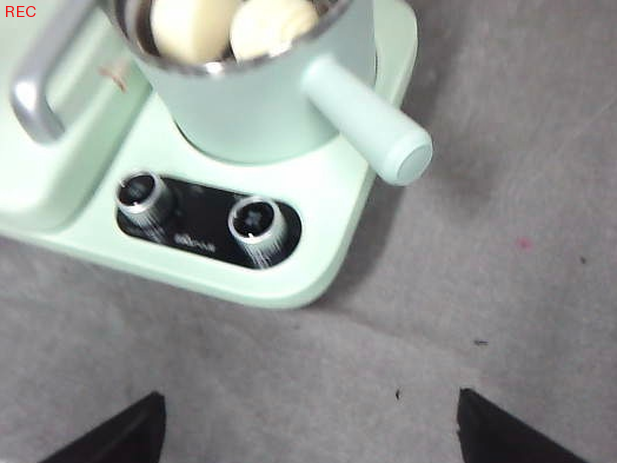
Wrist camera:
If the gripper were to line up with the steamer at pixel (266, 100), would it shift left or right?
Left
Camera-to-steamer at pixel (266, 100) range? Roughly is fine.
31 centimetres
